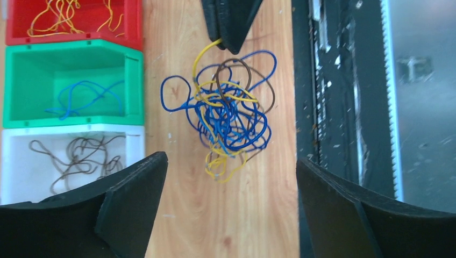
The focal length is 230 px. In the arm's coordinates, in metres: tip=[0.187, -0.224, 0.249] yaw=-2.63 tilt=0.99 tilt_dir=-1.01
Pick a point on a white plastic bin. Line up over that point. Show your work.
White plastic bin: pixel (30, 173)
Spot straight below the gripper: (243, 159)
Error right in the image ≈ -0.319 m
Error up in the image ≈ -0.027 m
Image right, in the arm's axes = (cos(yaw), sin(yaw)) = (cos(-2.63), sin(-2.63)) = (-0.872, -0.490)
Image up, in the arm's axes = (-sin(yaw), cos(yaw)) = (0.490, -0.872)
Move = error right × image right + error up × image up = -0.319 × (-0.872, -0.490) + (-0.027) × (0.490, -0.872) = (0.265, 0.180) m
Goal = tip + move = (0.187, -0.224) + (0.265, 0.180) = (0.452, -0.044) m
Distance to move = √(0.265² + 0.180²) = 0.320 m
Lined up before moving (within 0.02 m)? 0.320 ≥ 0.02, so no
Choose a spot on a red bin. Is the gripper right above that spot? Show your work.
Red bin: pixel (44, 21)
Spot straight below the gripper: (243, 159)
Error right in the image ≈ -0.324 m
Error up in the image ≈ 0.218 m
Image right, in the arm's axes = (cos(yaw), sin(yaw)) = (cos(-2.63), sin(-2.63)) = (-0.872, -0.490)
Image up, in the arm's axes = (-sin(yaw), cos(yaw)) = (0.490, -0.872)
Move = error right × image right + error up × image up = -0.324 × (-0.872, -0.490) + 0.218 × (0.490, -0.872) = (0.389, -0.031) m
Goal = tip + move = (0.187, -0.224) + (0.389, -0.031) = (0.576, -0.255) m
Distance to move = √(0.389² + (-0.031)²) = 0.390 m
Lined up (within 0.02 m)? 0.390 ≥ 0.02, so no
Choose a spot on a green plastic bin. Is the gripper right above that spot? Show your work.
Green plastic bin: pixel (44, 66)
Spot straight below the gripper: (243, 159)
Error right in the image ≈ -0.328 m
Error up in the image ≈ 0.146 m
Image right, in the arm's axes = (cos(yaw), sin(yaw)) = (cos(-2.63), sin(-2.63)) = (-0.872, -0.490)
Image up, in the arm's axes = (-sin(yaw), cos(yaw)) = (0.490, -0.872)
Move = error right × image right + error up × image up = -0.328 × (-0.872, -0.490) + 0.146 × (0.490, -0.872) = (0.358, 0.033) m
Goal = tip + move = (0.187, -0.224) + (0.358, 0.033) = (0.545, -0.191) m
Distance to move = √(0.358² + 0.033²) = 0.360 m
Lined up (within 0.02 m)? 0.360 ≥ 0.02, so no
